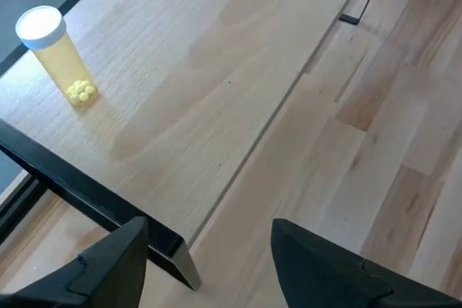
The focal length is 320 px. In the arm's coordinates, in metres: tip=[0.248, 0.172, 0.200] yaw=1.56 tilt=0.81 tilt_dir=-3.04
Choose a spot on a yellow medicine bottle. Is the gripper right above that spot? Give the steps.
Yellow medicine bottle: pixel (40, 25)
Spot straight below the gripper: (224, 297)
Gap right in the image ≈ -0.093 m
Gap up in the image ≈ 0.122 m
Image right, in the arm's axes = (cos(yaw), sin(yaw)) = (cos(1.56), sin(1.56)) = (0.011, 1.000)
Image up, in the arm's axes = (-sin(yaw), cos(yaw)) = (-1.000, 0.011)
Move = gap right · image right + gap up · image up = -0.093 · (0.011, 1.000) + 0.122 · (-1.000, 0.011) = (-0.123, -0.092) m
Goal = tip + move = (0.248, 0.172) + (-0.123, -0.092) = (0.125, 0.080) m
Distance to move = √((-0.123)² + (-0.092)²) = 0.154 m
Lined up (within 0.02 m)? 0.154 ≥ 0.02, so no
